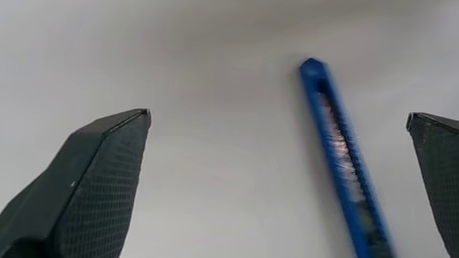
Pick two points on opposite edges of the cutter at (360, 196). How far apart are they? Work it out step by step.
Real size ≈ 1.4 cm
Edges: (339, 204), (373, 192)
Apparent size = sqrt((373 - 339)^2 + (204 - 192)^2) = 36 px
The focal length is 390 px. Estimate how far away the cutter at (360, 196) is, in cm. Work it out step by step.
Distance from the camera = focal length * real size / apparent size = 390 * 1.4 / 36 = 15.2 cm
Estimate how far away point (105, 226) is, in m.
0.073
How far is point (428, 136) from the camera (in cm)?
8.9
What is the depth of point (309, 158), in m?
0.149
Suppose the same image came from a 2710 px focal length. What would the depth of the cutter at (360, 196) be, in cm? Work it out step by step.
Distance from the camera = focal length * real size / apparent size = 2710 * 1.4 / 36 = 105.4 cm
